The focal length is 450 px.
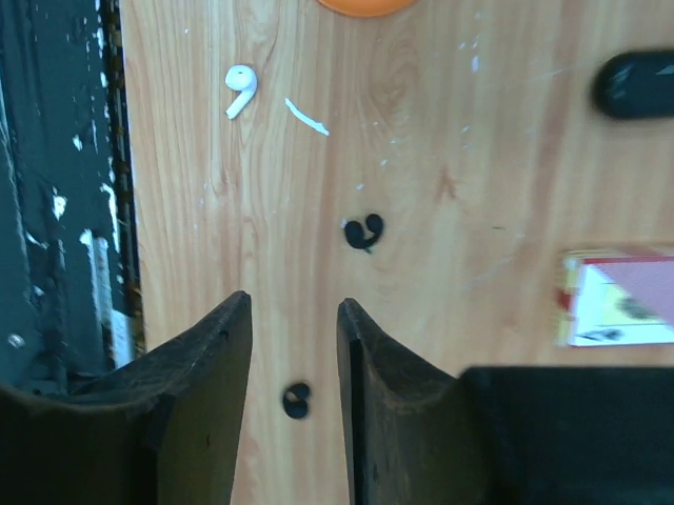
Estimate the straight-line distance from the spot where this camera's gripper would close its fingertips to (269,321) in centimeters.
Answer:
17.6

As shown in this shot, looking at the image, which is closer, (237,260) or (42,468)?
(42,468)

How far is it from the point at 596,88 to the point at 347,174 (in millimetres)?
156

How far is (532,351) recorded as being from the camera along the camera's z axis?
0.339 m

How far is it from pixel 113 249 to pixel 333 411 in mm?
198

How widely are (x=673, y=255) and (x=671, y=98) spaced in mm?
99

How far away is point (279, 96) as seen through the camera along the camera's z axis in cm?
27.4

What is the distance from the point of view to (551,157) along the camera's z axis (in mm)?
296

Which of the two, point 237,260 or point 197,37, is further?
point 237,260

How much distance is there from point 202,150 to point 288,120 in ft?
0.187

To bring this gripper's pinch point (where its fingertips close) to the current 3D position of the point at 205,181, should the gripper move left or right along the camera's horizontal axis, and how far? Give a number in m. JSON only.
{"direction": "left", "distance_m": 0.070}

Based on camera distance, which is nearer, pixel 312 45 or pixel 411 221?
pixel 312 45

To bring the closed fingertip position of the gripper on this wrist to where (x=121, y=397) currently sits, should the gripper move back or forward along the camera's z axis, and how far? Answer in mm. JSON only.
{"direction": "back", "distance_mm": 82}

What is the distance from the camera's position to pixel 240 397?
12.9 cm

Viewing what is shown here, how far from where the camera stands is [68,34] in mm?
255

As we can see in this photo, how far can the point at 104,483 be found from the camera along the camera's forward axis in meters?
0.052

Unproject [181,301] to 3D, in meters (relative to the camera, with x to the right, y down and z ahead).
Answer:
(-0.109, 0.034, 0.310)

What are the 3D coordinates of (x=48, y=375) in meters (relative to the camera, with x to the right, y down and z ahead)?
(-0.209, 0.089, 0.314)

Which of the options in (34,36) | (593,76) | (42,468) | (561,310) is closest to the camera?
(42,468)

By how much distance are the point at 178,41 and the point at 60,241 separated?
0.500 ft

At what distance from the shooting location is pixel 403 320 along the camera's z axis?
1.066 ft

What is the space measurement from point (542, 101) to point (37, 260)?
13.55 inches

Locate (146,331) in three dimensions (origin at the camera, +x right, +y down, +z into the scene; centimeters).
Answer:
(-13.6, 5.7, 31.6)

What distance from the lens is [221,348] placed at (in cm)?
10.2

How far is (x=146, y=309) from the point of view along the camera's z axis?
31.0cm

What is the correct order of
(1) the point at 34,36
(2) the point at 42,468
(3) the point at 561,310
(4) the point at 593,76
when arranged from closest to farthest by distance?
(2) the point at 42,468 < (1) the point at 34,36 < (4) the point at 593,76 < (3) the point at 561,310

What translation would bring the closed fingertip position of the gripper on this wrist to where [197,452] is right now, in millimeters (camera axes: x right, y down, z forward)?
(-11, 20, -68)
